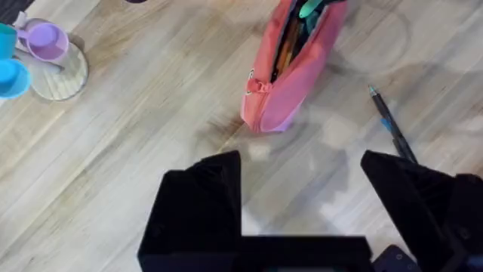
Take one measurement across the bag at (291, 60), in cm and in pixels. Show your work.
Physical size ≈ 8.6 cm
Endpoints: (259, 46), (318, 73)
Size in pixels = sqrt((318 - 259)^2 + (73 - 46)^2) = 65 px
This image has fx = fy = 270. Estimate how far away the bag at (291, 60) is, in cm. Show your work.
Distance = focal length * physical size / size in pixels = 270 * 8.6 / 65 = 35.7 cm
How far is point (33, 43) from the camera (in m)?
0.403
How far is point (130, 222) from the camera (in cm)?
44.4
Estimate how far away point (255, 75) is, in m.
0.367
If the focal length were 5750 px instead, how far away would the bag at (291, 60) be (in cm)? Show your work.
Distance = focal length * physical size / size in pixels = 5750 * 8.6 / 65 = 760.8 cm
